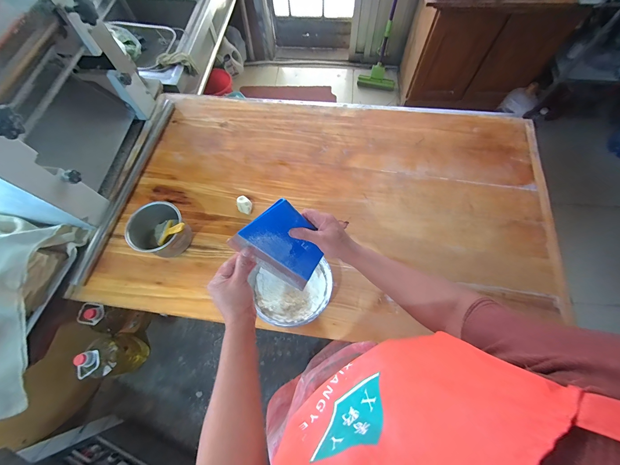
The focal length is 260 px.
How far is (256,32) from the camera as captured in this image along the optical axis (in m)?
2.08

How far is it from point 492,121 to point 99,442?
1.90 metres

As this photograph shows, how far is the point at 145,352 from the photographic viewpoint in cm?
139.0

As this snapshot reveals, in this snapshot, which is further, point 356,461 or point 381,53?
point 381,53

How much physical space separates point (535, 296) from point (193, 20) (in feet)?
5.61

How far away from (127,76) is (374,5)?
1.82 m

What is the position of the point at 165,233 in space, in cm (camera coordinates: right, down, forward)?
(-37.9, 0.3, 68.6)

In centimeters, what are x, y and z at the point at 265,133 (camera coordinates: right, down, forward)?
(-15.1, -33.8, 89.1)

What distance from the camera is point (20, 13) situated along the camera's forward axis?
535 millimetres

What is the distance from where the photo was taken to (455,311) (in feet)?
1.29

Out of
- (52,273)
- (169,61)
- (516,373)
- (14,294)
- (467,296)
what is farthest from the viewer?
(169,61)

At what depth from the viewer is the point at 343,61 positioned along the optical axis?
7.691 ft

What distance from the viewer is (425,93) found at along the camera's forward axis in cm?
173.8

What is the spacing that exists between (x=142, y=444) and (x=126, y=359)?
40.2cm

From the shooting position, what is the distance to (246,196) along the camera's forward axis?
0.78 m

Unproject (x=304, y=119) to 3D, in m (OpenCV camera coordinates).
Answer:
(-0.020, -0.390, 0.899)

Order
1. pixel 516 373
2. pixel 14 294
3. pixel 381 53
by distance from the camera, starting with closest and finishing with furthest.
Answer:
pixel 516 373 → pixel 14 294 → pixel 381 53

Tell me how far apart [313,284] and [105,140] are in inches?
32.27

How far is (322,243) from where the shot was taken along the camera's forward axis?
0.48 metres

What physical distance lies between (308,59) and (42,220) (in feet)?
8.16

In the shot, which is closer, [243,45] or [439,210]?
[439,210]

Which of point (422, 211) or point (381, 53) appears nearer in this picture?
point (422, 211)

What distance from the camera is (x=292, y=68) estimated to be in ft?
7.35
